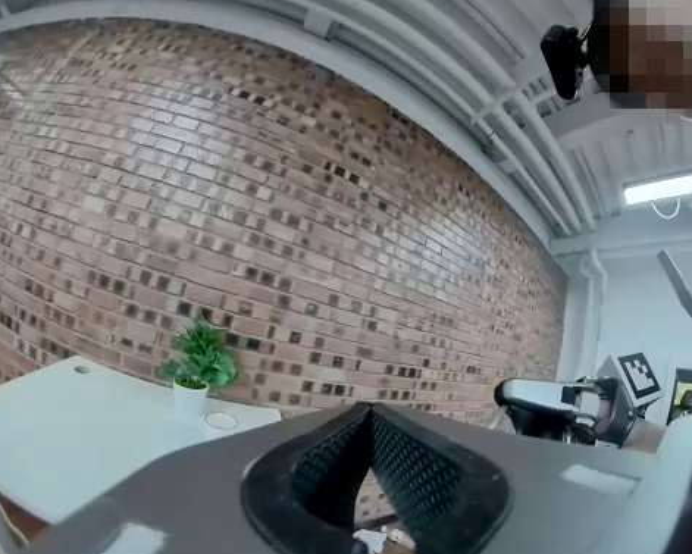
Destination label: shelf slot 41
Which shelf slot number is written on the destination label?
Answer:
Slot 41.
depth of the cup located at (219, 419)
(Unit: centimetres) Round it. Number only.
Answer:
44
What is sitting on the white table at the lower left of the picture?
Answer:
A green plant in a white pot.
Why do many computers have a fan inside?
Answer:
The fan moves air through the computer to keep its parts from overheating.
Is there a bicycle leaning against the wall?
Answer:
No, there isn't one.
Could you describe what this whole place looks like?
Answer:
It's an indoor space with a large brick wall and a white ceiling crossed by beams and pipes. A white table with some greenery stands on the left, and dark gripper jaws fill the bottom of the view. On the right there is some other equipment, along with a bright ceiling light.
